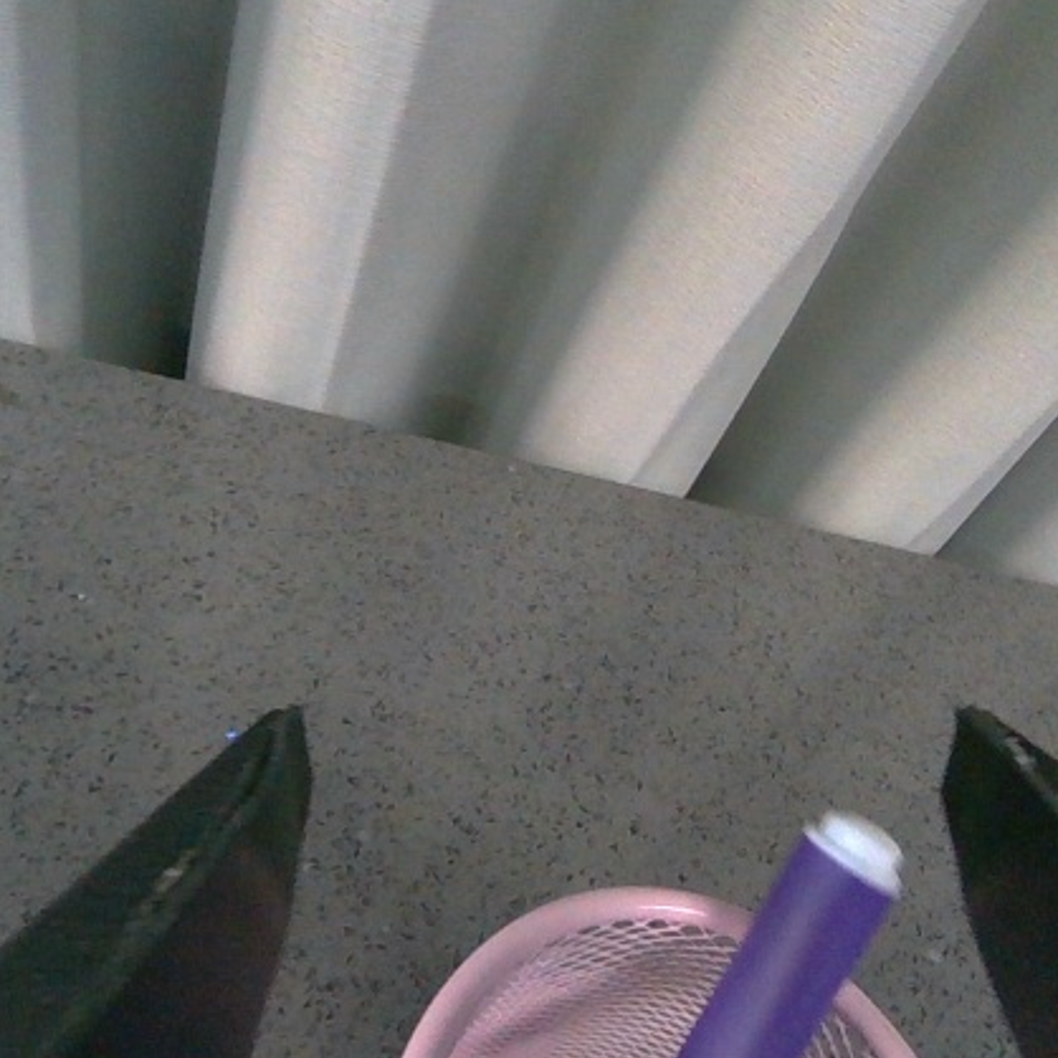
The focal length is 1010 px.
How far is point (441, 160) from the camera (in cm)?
31.3
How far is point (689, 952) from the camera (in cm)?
15.7
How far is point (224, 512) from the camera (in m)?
0.318
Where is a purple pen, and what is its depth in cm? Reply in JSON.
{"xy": [833, 894], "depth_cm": 13.8}
